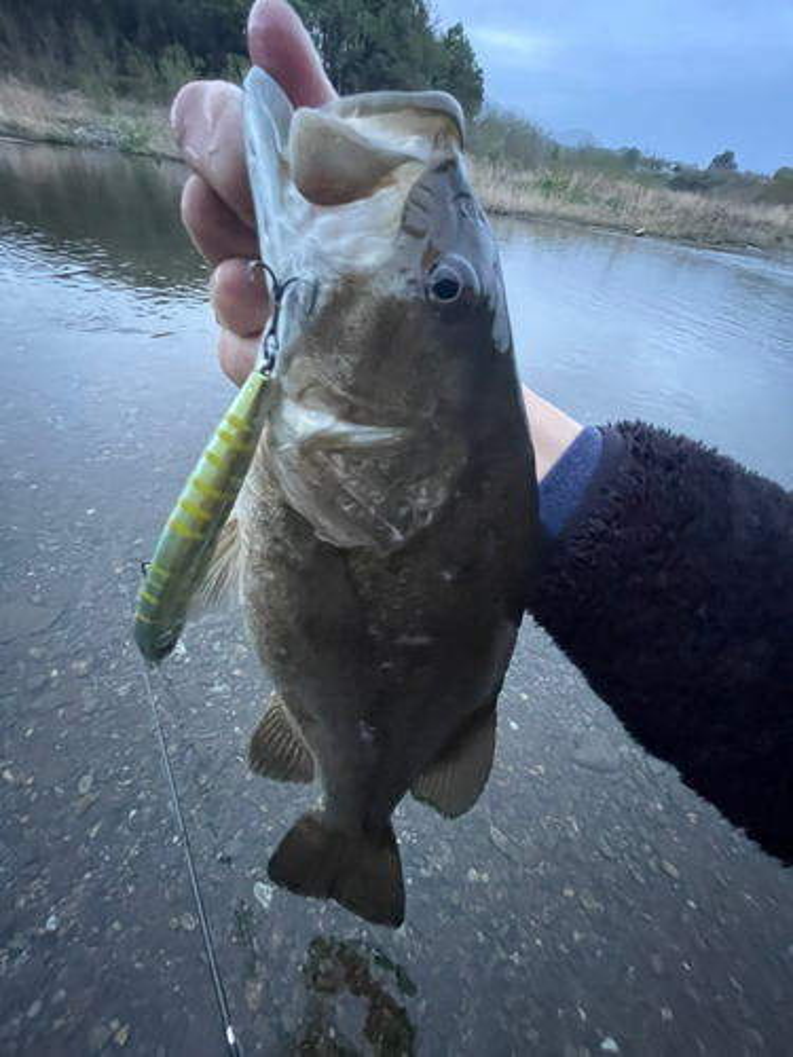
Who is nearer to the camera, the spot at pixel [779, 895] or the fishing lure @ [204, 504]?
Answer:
The fishing lure @ [204, 504].
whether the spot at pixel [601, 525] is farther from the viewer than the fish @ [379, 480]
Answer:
Yes.
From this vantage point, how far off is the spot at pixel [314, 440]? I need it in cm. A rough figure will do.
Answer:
23 centimetres.
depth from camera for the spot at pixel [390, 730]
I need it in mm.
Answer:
259 millimetres.
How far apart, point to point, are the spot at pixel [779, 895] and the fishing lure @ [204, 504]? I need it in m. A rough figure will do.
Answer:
0.31 metres.
